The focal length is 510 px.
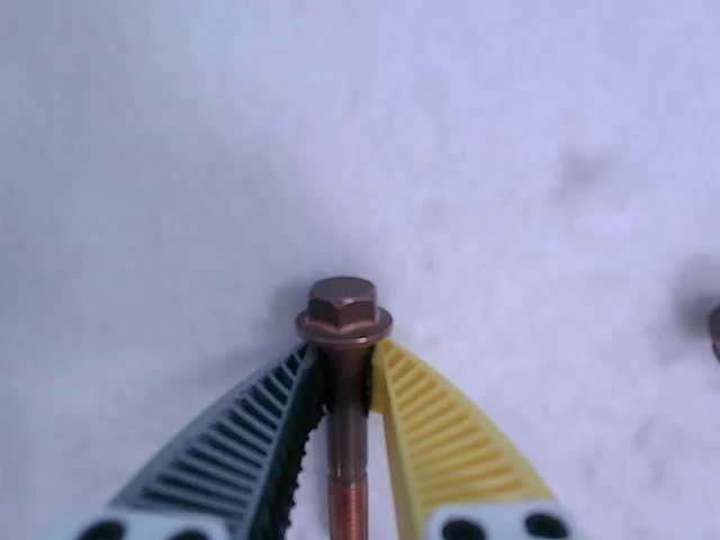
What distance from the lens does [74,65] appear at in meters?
0.107

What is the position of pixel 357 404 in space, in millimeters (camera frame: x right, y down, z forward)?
(-1, 31, 119)

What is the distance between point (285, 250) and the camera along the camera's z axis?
0.118m

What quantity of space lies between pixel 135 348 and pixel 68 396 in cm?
2.1

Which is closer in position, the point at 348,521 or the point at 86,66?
the point at 86,66

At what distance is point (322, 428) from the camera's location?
5.00 inches

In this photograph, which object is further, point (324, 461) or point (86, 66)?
point (324, 461)

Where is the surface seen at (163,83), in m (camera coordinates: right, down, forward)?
(-0.042, -0.040, 0.109)

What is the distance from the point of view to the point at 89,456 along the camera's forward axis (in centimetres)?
12.7

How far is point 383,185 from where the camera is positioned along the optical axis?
116mm

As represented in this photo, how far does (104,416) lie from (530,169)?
118mm

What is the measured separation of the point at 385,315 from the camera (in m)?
0.119

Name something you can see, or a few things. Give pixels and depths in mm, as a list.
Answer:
- copper bolt (345, 315): 109 mm

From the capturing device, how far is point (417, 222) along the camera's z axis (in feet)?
0.383

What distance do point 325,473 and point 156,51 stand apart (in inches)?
4.23

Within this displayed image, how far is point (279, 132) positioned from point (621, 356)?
10.0 cm

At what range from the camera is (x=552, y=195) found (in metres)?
0.116
